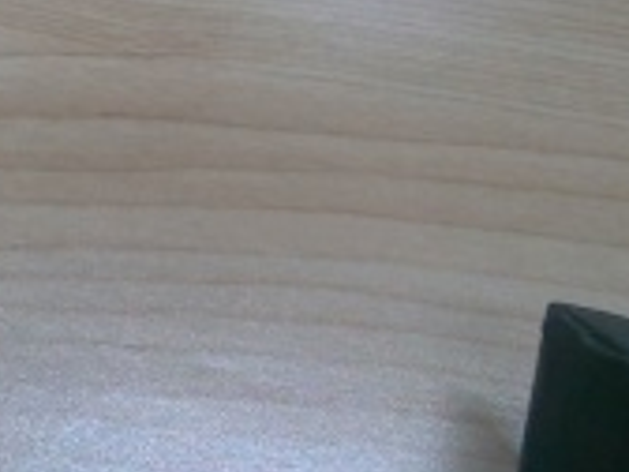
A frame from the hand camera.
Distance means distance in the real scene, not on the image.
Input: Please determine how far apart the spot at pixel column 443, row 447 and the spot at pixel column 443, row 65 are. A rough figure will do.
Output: 7 centimeters
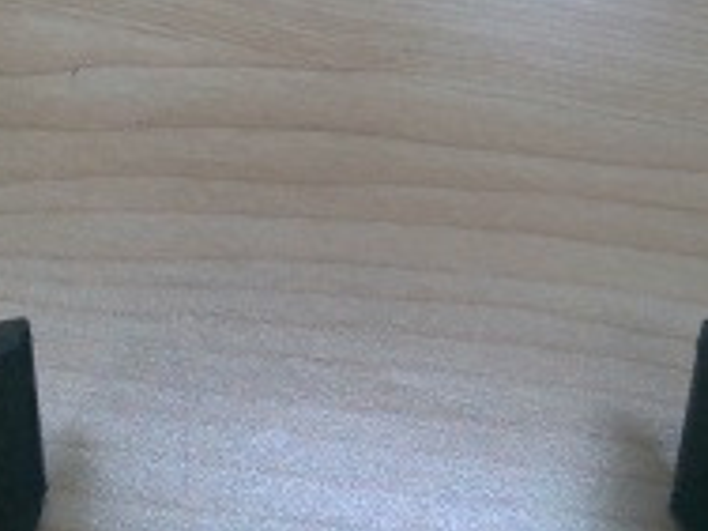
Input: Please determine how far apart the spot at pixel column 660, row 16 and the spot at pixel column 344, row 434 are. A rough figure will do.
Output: 10 centimeters
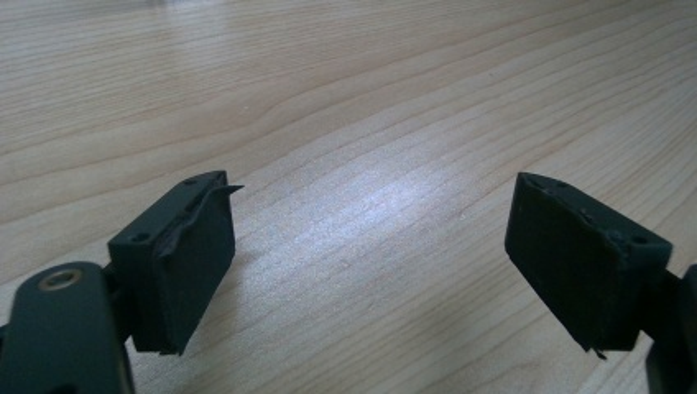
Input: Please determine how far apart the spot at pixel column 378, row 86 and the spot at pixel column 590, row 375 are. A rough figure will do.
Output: 14 centimeters
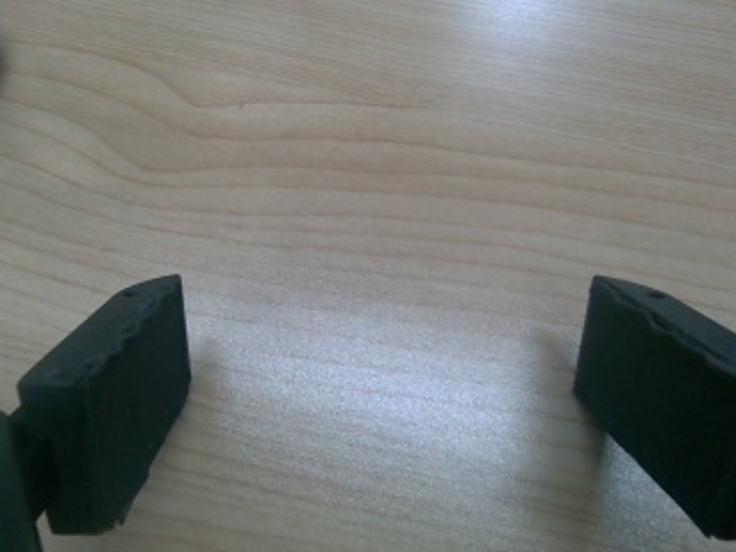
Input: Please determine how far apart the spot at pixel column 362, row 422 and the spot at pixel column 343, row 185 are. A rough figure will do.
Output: 6 centimeters
